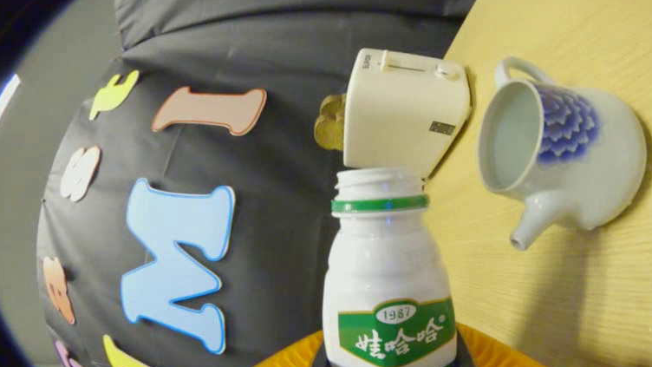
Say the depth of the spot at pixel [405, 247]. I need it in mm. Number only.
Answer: 89
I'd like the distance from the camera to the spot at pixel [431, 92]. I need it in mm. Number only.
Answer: 303
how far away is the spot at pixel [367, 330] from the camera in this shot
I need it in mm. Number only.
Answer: 82
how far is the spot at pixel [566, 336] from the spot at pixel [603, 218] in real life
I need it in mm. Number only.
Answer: 101
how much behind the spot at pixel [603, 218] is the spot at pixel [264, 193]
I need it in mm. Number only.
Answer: 449
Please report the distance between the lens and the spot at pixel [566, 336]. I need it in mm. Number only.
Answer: 104
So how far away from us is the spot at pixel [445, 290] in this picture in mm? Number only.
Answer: 89
